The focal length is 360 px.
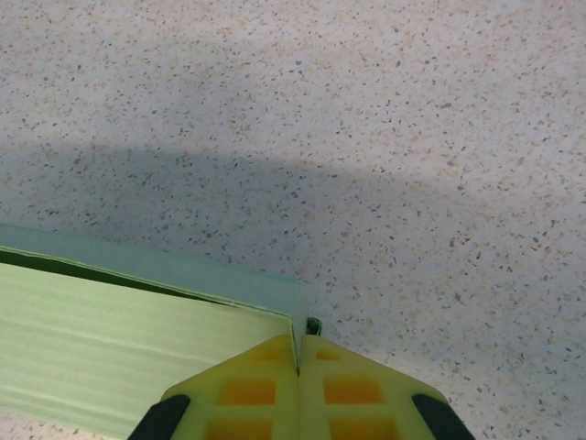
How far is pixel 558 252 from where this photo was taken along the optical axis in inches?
8.00

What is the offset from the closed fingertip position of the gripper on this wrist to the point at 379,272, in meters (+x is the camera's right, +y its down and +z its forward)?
(0.048, -0.006, 0.113)

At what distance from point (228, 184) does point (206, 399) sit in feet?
0.591

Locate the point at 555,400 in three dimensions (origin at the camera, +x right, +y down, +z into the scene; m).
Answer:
(0.131, 0.089, 0.179)

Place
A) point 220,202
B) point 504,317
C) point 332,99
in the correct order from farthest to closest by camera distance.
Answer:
point 332,99 → point 220,202 → point 504,317

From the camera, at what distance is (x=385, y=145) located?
23.4 cm

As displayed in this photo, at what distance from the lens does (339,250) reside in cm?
21.3

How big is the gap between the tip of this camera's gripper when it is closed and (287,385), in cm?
2.5

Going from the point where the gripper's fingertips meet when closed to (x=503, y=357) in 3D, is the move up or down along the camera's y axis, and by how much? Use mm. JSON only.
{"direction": "down", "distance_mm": 36}

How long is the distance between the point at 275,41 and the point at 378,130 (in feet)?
0.357

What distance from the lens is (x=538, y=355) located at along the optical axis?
186 millimetres

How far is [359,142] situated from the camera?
236 mm

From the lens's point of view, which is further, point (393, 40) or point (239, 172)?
point (393, 40)

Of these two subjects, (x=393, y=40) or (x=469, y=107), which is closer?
(x=469, y=107)

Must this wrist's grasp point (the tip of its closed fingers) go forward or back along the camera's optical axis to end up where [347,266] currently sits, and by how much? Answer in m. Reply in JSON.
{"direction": "forward", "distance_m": 0.116}

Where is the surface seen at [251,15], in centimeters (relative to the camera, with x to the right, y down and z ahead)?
(-3.4, -16.5, 28.1)

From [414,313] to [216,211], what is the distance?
13.2cm

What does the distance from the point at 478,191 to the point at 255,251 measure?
141 mm

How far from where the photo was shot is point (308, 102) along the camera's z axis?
9.84 inches

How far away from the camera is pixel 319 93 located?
0.252 m

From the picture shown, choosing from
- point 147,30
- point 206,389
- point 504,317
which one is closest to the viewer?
point 206,389

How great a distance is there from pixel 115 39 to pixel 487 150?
0.289 meters

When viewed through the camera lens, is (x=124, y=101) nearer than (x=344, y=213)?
No

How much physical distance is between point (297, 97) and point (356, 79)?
4.5cm

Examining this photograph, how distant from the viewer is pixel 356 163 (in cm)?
23.1

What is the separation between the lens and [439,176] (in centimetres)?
22.4

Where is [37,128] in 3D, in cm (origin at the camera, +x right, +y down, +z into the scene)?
(-18.7, -6.9, 25.9)
